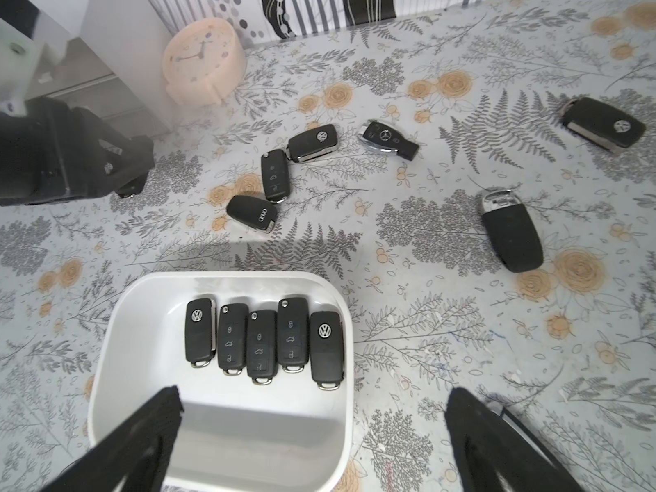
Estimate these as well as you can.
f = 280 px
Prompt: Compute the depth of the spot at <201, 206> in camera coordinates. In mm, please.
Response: Close to 370mm.

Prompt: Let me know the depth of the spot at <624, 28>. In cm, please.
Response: Somewhere near 34cm.

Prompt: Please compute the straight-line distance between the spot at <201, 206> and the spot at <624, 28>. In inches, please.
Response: My estimate is 22in.

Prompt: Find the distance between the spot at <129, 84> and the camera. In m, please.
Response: The spot at <129, 84> sits about 0.34m away.

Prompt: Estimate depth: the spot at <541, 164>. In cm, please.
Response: Roughly 31cm from the viewpoint.

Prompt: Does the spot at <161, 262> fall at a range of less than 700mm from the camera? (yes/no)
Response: yes

